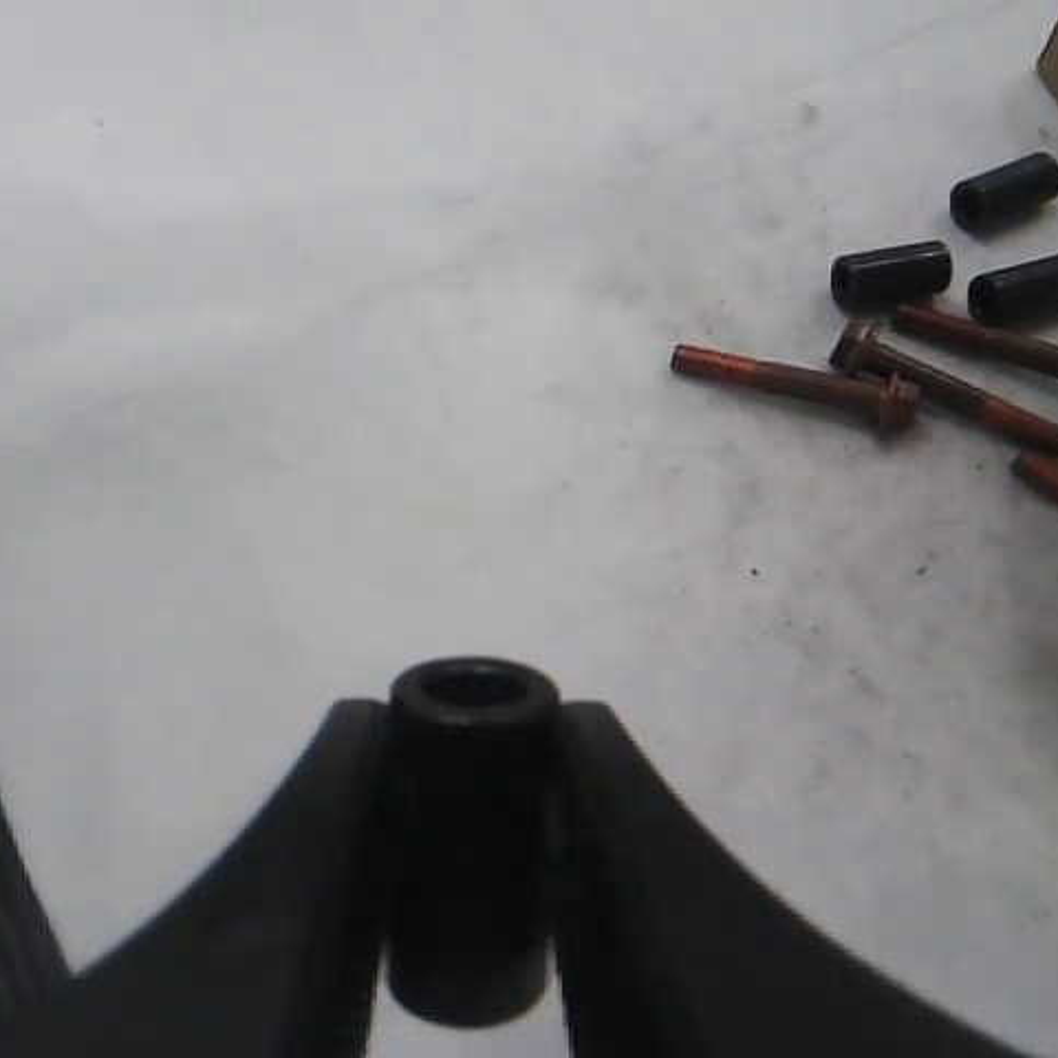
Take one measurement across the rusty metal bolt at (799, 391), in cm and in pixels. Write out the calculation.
Actual size ≈ 7.3 cm
Endpoints: (675, 372), (914, 409)
Size in pixels = √((914 - 675)² + (409 - 372)²) = 242 px
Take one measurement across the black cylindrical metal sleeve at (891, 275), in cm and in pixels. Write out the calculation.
Actual size ≈ 1.9 cm
Endpoints: (886, 247), (897, 303)
Size in pixels = √((897 - 886)² + (303 - 247)²) = 57 px
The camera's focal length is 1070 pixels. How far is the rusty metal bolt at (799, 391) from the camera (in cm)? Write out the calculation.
Depth = focal length × actual size / size in pixels = 1070 × 7.3 / 242 = 32.3 cm
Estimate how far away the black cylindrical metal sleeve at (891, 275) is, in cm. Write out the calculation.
Depth = focal length × actual size / size in pixels = 1070 × 1.9 / 57 = 35.7 cm
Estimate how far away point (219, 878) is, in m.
0.081
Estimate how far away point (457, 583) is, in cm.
31.3
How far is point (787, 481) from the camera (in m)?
0.330
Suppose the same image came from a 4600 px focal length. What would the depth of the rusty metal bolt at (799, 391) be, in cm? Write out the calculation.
Depth = focal length × actual size / size in pixels = 4600 × 7.3 / 242 = 138.8 cm
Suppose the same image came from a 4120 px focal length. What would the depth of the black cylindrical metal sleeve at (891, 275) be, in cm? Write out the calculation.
Depth = focal length × actual size / size in pixels = 4120 × 1.9 / 57 = 137.3 cm
